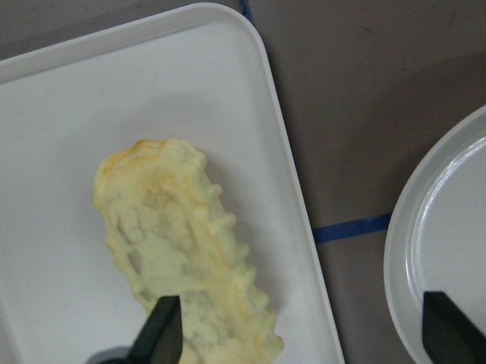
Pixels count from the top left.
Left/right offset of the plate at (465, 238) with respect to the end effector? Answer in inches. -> Right by 4.0 inches.
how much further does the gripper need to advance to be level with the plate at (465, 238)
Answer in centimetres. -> 7.3 centimetres.
